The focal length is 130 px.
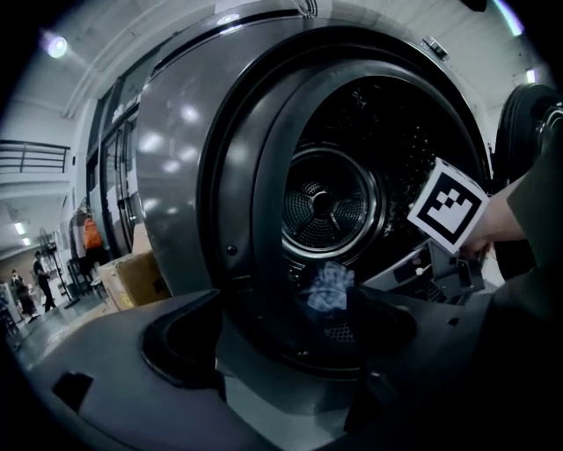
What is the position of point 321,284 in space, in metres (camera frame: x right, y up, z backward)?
(0.078, -0.127, -0.267)

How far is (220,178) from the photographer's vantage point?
79 mm

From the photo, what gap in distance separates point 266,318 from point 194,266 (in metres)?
0.07

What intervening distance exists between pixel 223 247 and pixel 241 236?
0.59 inches

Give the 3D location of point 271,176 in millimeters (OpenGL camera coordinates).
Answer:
(-11, 38, -100)

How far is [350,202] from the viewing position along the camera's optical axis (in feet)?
1.82

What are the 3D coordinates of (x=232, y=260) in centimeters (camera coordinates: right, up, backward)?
(-3.7, -2.5, -8.9)

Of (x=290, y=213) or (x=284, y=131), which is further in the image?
(x=290, y=213)

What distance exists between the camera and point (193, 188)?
0.241 feet

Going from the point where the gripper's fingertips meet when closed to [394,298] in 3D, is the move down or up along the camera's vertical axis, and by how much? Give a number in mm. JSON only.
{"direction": "up", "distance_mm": 18}

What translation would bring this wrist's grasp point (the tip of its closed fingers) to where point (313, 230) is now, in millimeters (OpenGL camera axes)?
(117, 29, -468)

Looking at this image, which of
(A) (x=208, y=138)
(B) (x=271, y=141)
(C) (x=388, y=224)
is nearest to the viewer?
(A) (x=208, y=138)

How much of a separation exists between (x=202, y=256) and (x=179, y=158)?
0.07m

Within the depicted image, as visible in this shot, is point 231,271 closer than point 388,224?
Yes

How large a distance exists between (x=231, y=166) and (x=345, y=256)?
60.0 centimetres

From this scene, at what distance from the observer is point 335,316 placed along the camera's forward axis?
0.582ft

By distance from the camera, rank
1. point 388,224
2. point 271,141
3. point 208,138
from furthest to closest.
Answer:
point 388,224 > point 271,141 > point 208,138

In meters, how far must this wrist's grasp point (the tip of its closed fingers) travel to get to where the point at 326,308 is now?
0.16

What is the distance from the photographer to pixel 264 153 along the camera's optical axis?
95mm

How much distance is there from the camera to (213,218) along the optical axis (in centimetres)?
8.2

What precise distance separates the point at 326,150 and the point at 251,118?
51.8cm

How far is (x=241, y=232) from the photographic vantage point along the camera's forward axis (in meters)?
0.09

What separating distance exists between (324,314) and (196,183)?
244 millimetres

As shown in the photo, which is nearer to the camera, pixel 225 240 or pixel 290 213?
pixel 225 240

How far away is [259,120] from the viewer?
0.08 meters

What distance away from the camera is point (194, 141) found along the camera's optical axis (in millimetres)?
68

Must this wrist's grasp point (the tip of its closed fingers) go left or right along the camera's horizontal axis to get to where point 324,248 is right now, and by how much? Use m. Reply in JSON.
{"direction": "right", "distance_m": 0.168}
